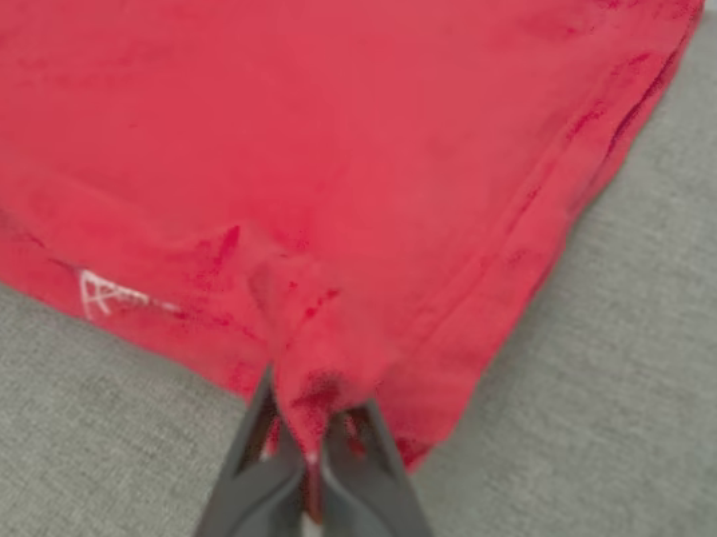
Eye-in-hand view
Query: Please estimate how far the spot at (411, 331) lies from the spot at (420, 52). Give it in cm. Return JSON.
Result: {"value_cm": 12.1}
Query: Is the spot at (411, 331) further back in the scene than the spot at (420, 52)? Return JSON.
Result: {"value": false}
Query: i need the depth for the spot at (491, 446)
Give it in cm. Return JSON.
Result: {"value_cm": 16.8}
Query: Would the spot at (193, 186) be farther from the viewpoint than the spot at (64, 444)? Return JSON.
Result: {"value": true}
